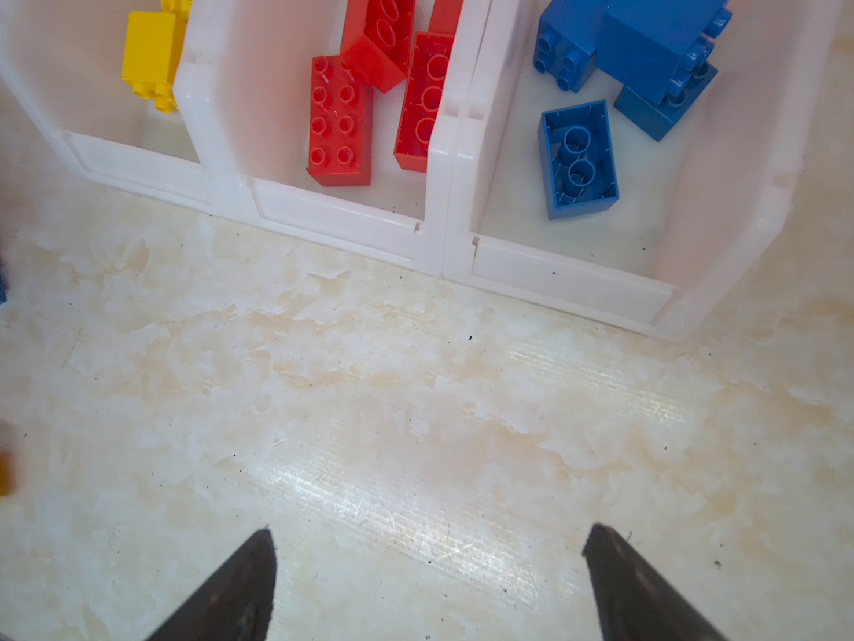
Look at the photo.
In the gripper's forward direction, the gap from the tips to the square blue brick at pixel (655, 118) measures 163 mm.
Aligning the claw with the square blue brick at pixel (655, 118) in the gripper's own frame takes 119 mm to the right and 88 mm up.
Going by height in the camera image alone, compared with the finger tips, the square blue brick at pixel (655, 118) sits higher.
